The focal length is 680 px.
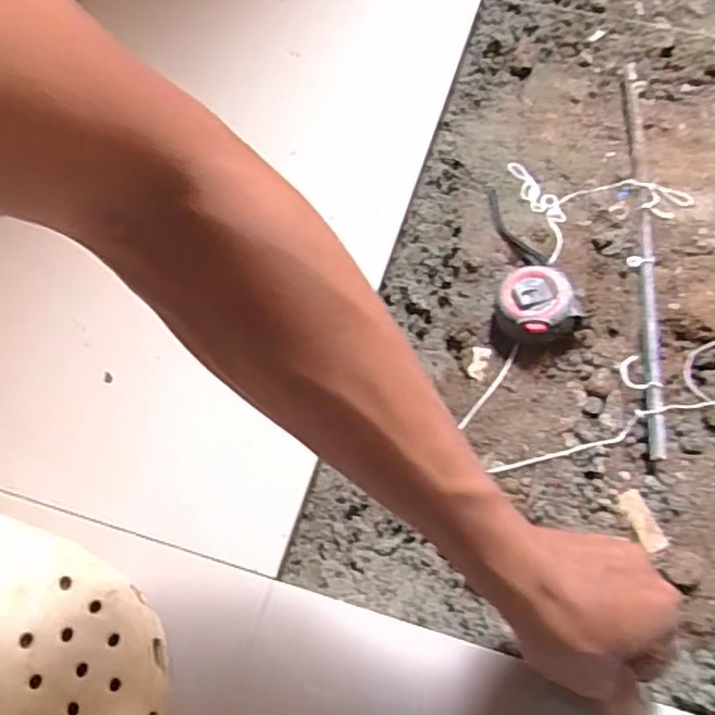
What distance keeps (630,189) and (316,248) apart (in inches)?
17.76

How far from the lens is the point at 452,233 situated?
1.946 feet

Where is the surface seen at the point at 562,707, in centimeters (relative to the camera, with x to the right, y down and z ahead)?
(11.9, 20.4, 39.3)

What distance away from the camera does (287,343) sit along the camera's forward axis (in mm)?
258

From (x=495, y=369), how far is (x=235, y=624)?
10.66 inches

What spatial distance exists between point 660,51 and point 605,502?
481 mm

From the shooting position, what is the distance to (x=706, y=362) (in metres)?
0.538

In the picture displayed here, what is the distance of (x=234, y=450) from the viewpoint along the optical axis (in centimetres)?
47.9

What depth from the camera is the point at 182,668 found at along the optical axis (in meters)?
0.414

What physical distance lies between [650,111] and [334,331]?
538 mm

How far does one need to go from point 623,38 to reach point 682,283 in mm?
308

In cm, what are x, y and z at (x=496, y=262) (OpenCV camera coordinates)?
(11.9, -8.1, 58.3)

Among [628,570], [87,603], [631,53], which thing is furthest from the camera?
[631,53]

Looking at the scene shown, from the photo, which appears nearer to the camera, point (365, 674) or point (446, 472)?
point (446, 472)

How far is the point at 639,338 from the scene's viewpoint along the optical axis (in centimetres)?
54.3

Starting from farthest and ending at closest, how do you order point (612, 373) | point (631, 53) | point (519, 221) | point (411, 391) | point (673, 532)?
point (631, 53)
point (519, 221)
point (612, 373)
point (673, 532)
point (411, 391)

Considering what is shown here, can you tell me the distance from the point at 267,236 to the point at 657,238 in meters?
0.447

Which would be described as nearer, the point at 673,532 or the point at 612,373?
the point at 673,532

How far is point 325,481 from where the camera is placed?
1.612 ft

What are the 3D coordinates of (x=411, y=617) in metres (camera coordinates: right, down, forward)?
(0.034, 0.163, 0.425)

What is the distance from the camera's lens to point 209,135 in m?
0.237

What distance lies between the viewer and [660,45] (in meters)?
0.696

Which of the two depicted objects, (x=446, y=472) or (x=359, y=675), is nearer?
(x=446, y=472)
